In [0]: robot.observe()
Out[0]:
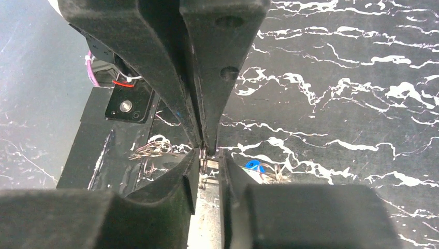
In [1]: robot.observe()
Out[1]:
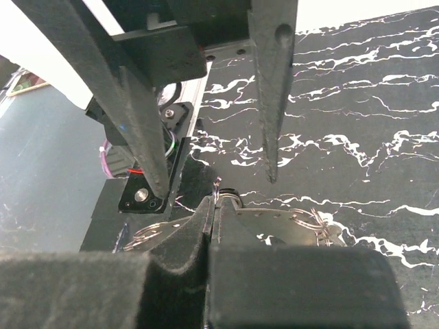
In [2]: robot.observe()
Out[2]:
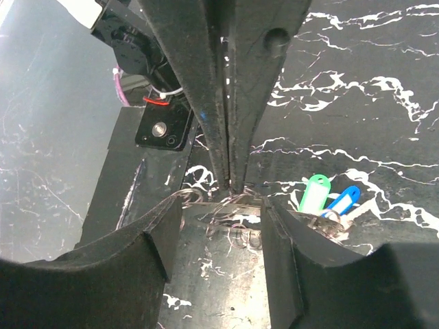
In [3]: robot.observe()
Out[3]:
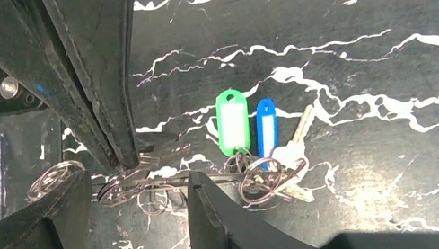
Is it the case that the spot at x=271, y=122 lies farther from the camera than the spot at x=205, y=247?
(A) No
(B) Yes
(B)

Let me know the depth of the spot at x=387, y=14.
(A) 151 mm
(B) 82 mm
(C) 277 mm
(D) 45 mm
(C)

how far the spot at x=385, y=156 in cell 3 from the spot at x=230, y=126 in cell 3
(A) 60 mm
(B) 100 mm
(B)

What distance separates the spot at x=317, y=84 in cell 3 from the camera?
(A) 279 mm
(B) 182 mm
(A)

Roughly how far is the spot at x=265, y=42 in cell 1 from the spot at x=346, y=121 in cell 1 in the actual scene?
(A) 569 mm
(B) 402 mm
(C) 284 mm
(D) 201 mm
(C)

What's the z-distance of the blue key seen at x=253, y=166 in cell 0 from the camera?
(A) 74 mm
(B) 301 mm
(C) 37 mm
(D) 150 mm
(B)

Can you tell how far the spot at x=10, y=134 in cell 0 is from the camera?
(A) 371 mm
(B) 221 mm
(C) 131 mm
(A)

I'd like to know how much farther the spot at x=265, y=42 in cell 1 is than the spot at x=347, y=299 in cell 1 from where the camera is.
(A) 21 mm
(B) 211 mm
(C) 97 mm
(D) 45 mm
(C)

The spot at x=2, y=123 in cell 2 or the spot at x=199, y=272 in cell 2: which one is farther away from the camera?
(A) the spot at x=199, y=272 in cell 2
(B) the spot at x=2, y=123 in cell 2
(B)

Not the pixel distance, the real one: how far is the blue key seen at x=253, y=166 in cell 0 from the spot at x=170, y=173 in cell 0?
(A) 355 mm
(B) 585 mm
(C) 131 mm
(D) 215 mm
(D)

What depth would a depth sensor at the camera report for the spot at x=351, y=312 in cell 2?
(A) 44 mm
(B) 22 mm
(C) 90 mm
(A)

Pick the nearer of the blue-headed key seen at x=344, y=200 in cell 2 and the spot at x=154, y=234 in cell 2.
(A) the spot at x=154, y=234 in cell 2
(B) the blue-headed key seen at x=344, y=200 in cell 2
(A)

